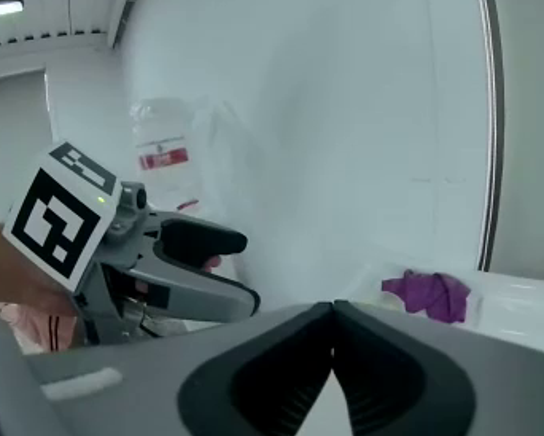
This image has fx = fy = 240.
Prompt: Range to the purple cloth at (428, 293)?
Response: Approx. 0.424 m.

Prompt: Give me the range from the camera to the spot at pixel (457, 309).
Response: Approx. 0.375 m.

Prompt: Of the spot at pixel (193, 80) and the spot at pixel (543, 139), which sits deeper in the scene?
Response: The spot at pixel (193, 80).

Prompt: The spot at pixel (264, 180) vs the spot at pixel (423, 277), which is nearer the lens?
Response: The spot at pixel (423, 277).

Prompt: What's the straight distance from the spot at pixel (264, 180) over to the purple cloth at (428, 293)?
Response: Approx. 0.643 m.

